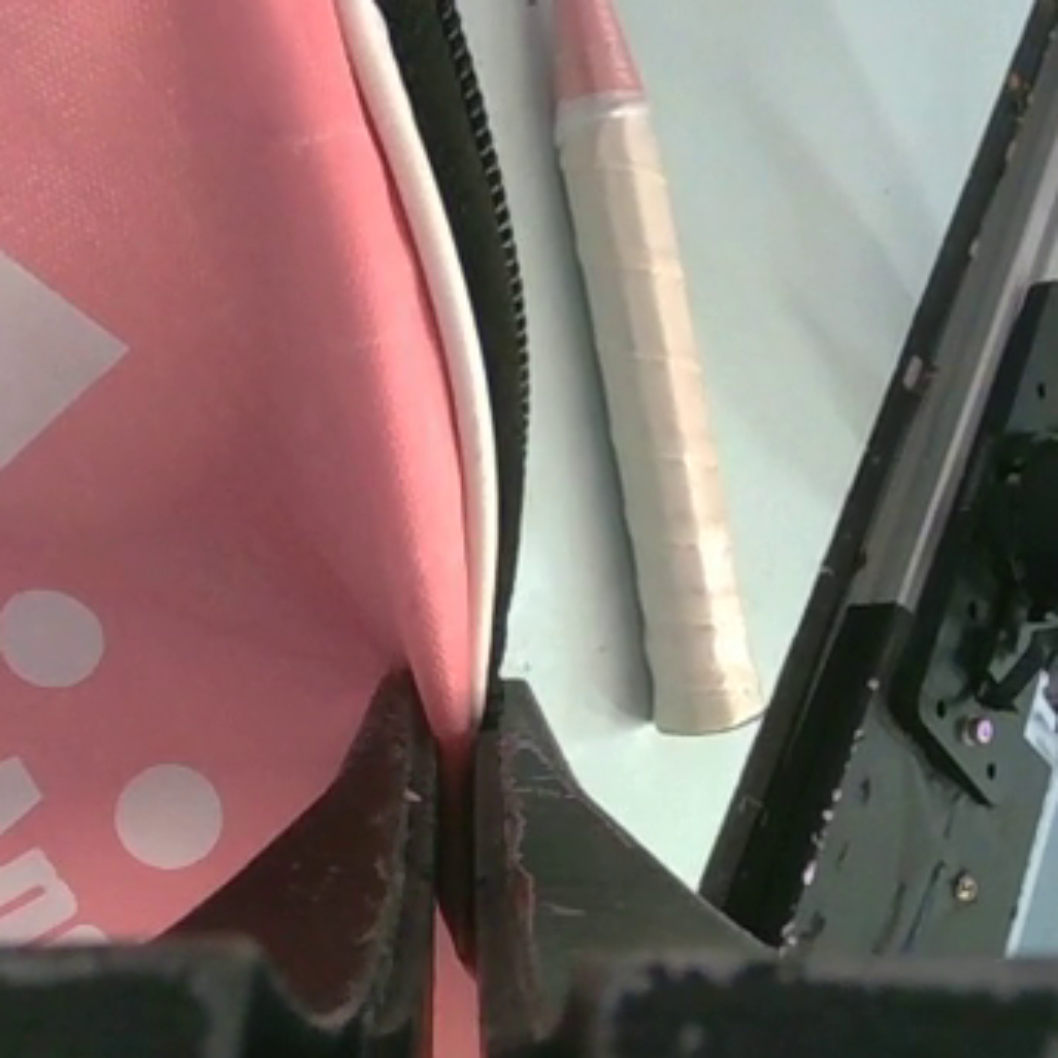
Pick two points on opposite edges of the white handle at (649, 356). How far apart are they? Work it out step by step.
Real size ≈ 16.2 cm
Edge pixels: (607, 102), (712, 730)
Size in pixels = √((712 − 607)² + (730 − 102)²) = 637 px
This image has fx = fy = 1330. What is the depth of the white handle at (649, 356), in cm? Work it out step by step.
Distance from the camera = focal length × real size / size in pixels = 1330 × 16.2 / 637 = 33.8 cm
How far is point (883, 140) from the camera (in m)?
0.459
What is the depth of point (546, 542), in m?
0.337
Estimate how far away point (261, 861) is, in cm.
9.2
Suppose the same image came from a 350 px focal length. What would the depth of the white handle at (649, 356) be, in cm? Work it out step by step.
Distance from the camera = focal length × real size / size in pixels = 350 × 16.2 / 637 = 8.9 cm
